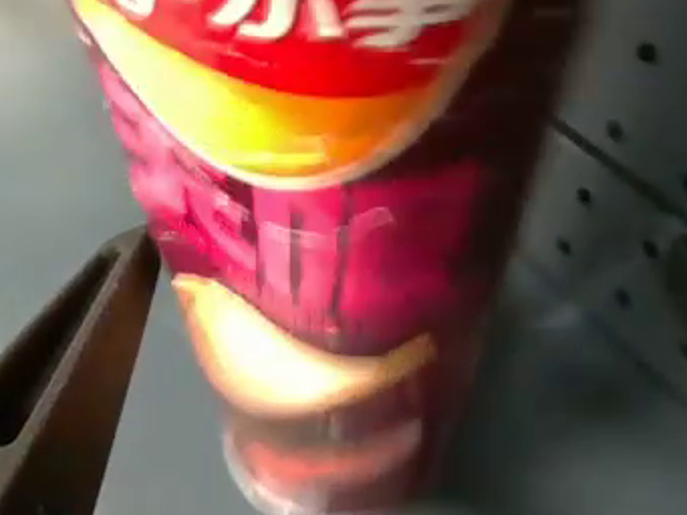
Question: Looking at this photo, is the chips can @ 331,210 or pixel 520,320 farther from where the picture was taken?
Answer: Pixel 520,320

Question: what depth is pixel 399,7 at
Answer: About 6.3 centimeters

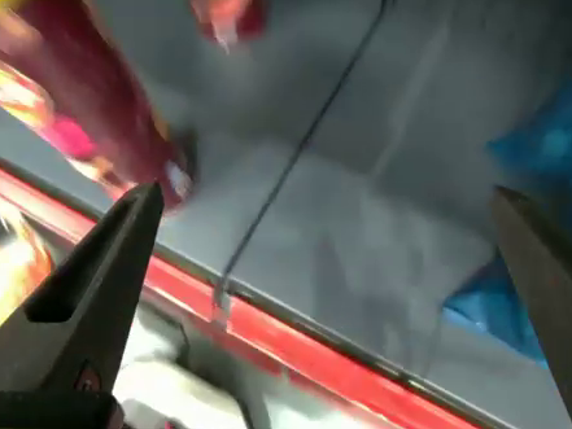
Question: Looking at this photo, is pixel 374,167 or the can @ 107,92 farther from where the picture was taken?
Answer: Pixel 374,167

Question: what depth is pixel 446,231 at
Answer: About 31.0 centimeters

